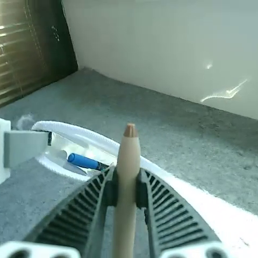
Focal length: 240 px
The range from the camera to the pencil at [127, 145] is 12.2 cm.
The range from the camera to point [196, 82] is 54.4 cm.
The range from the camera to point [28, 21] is 67.6 cm.
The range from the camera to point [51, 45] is 74.2 cm.
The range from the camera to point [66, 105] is 60.5 cm.
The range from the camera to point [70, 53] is 78.9 cm.
